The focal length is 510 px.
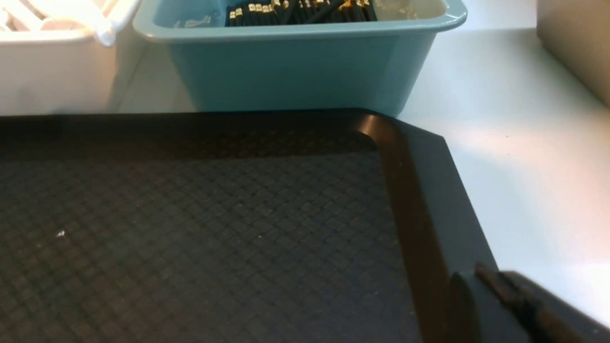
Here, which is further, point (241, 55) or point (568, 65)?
point (568, 65)

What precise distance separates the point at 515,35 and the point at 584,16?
121 millimetres

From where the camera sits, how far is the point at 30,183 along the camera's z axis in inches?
13.58

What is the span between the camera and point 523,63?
481 millimetres

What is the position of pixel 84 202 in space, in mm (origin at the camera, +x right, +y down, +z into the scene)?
(-144, 20, 330)

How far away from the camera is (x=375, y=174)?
352mm

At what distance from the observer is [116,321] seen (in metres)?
0.261

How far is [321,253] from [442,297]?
7.3 centimetres

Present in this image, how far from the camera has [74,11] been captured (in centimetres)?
35.7

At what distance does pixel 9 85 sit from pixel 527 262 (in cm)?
36.6

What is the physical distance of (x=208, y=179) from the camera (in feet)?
1.143

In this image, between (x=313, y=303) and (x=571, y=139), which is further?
(x=571, y=139)

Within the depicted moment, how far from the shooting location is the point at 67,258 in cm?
29.4

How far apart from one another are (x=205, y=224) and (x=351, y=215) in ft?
0.299

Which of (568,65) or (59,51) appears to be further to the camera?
(568,65)

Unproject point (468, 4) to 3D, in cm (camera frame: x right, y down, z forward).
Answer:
(18.5, -18.8, 58.8)

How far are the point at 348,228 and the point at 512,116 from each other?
18.7 centimetres

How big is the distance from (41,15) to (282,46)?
17.7 cm

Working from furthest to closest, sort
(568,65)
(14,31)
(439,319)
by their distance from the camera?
1. (568,65)
2. (14,31)
3. (439,319)

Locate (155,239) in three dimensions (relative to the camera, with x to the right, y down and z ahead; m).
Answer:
(-0.090, 0.041, 0.306)

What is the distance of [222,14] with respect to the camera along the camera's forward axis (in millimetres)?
547

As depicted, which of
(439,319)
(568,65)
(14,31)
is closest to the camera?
(439,319)

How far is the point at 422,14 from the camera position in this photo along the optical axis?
0.397 m
